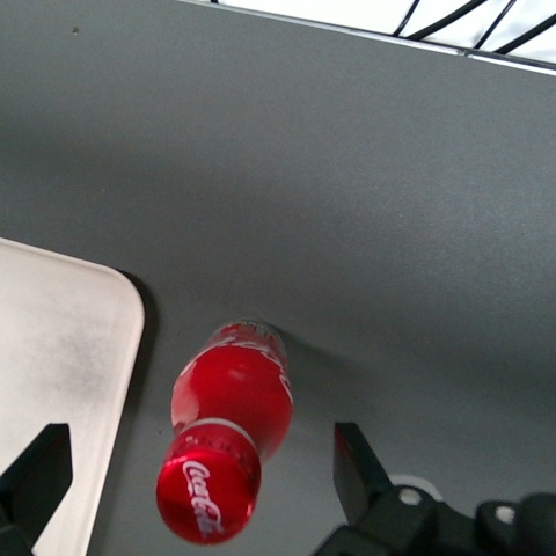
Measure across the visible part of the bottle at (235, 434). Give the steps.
Actual span ~ 4.1 cm
Opposite edges: (172, 424), (280, 442)
Span in the image = sqrt((280 - 172)**2 + (442 - 424)**2) = 109 px
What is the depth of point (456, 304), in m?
0.277
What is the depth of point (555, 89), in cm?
26.9
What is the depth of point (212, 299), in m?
0.290
